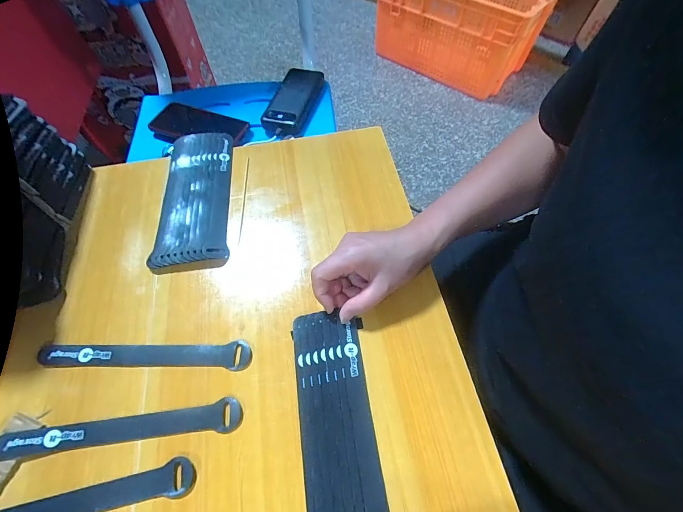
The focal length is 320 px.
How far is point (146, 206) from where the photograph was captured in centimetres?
42.5

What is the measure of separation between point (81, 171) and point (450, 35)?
6.115 ft

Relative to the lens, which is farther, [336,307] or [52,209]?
[52,209]

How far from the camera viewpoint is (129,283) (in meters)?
0.37

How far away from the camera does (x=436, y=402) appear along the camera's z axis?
0.29m

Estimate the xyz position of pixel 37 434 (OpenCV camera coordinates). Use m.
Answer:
(-0.274, 0.162, 0.291)

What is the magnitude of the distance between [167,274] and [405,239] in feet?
0.88

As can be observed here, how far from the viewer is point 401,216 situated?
391 mm

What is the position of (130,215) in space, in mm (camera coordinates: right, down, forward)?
(-275, -53, 420)

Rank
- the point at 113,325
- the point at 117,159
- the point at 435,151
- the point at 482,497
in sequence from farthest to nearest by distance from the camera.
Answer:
the point at 117,159, the point at 435,151, the point at 113,325, the point at 482,497

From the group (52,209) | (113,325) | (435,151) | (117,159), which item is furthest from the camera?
(117,159)

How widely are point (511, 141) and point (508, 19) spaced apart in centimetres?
158.8

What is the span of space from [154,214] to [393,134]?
1.07 m

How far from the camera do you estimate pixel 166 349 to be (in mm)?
323

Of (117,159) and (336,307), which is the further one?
(117,159)

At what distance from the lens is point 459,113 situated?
4.747ft

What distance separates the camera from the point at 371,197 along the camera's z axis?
0.40 m

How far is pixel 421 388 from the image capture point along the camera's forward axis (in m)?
0.29

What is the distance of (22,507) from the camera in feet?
0.88

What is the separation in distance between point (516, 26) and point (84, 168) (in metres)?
1.79

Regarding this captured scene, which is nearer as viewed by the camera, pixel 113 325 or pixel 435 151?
pixel 113 325

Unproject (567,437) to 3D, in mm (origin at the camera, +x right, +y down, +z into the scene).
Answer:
(153, 123, 218)

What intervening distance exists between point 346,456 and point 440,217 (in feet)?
0.76
